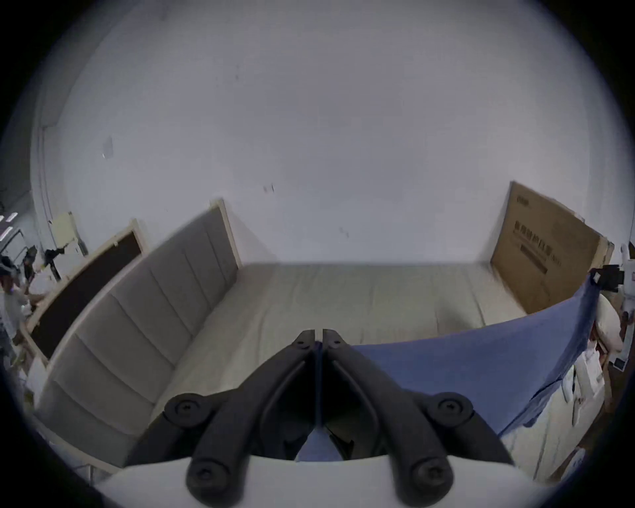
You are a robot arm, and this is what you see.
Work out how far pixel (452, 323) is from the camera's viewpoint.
The range from the camera to pixel (452, 323) is 0.552 m.
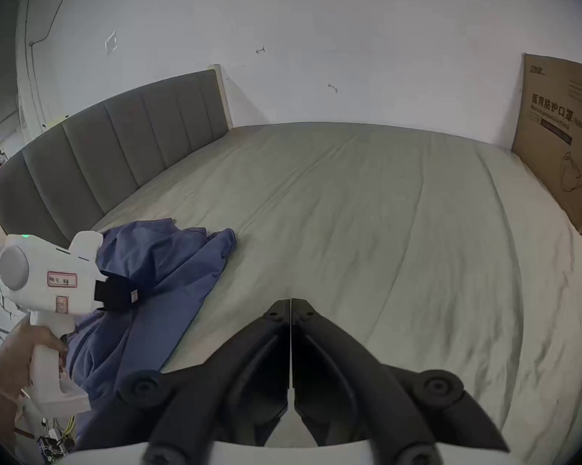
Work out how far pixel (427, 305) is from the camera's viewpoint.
The range from the camera to pixel (427, 305) is 0.225 m.
